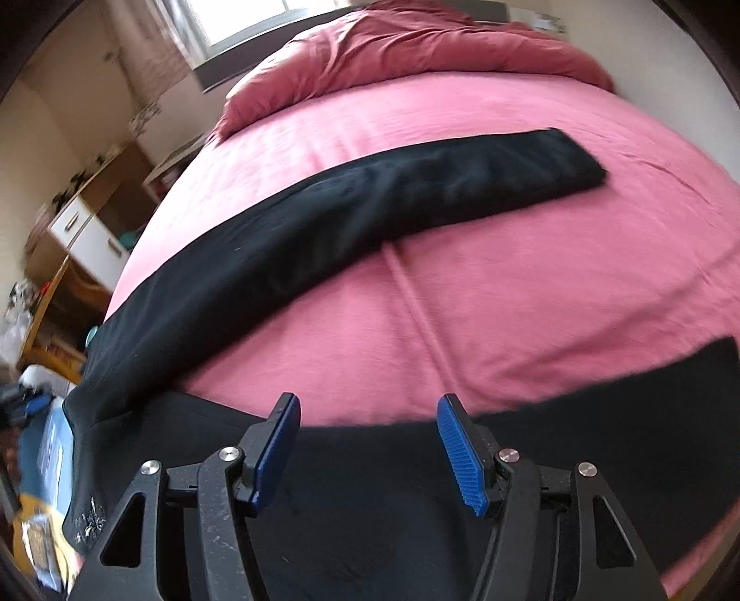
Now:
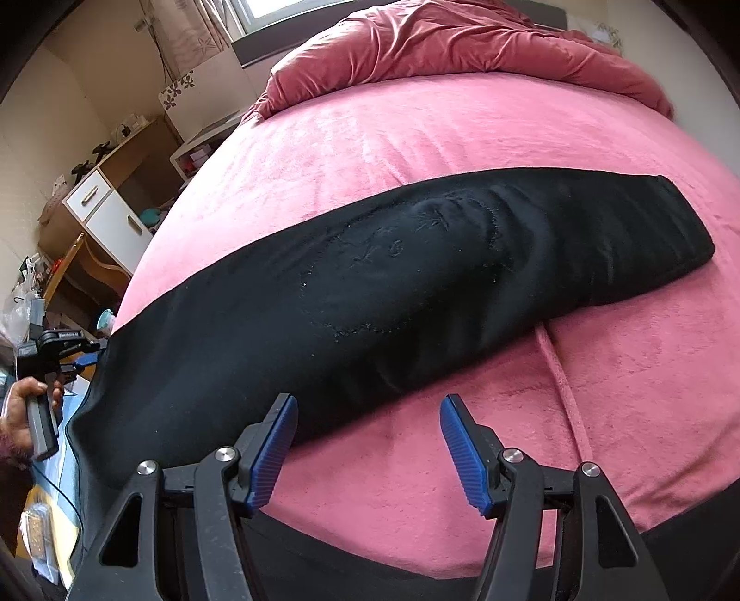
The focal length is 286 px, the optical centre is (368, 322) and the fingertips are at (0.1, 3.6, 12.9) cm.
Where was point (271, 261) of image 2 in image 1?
[218, 237]
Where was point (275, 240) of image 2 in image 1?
[222, 225]
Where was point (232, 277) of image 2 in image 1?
[193, 253]
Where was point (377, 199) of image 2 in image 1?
[293, 188]
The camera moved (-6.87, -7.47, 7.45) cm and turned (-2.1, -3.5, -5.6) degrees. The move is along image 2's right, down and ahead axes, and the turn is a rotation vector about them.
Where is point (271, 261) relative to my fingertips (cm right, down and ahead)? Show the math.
Match in image 1: (218, 237)
Lens distortion: too large to triangulate
Estimated depth ≈ 22.5 cm
Right of the camera ≈ -8.1 cm
Down from the camera ≈ -5.0 cm
Offset = (right, down, depth) − fingertips = (-8.1, -5.0, 22.5) − (0.1, 3.6, 12.9) = (-8.2, -8.6, 9.6) cm
If I closed now, would that point be between the fingertips? no
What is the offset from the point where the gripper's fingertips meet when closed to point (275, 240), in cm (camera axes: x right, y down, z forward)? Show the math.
Match in image 1: (222, 225)
Lens distortion: too large to triangulate
Estimated depth ≈ 24.4 cm
Right of the camera ≈ -8.5 cm
Down from the camera ≈ -7.5 cm
Offset = (right, down, depth) − fingertips = (-8.5, -7.5, 24.4) − (0.1, 3.6, 12.9) = (-8.6, -11.1, 11.5) cm
If I closed now, would that point be between the fingertips? no
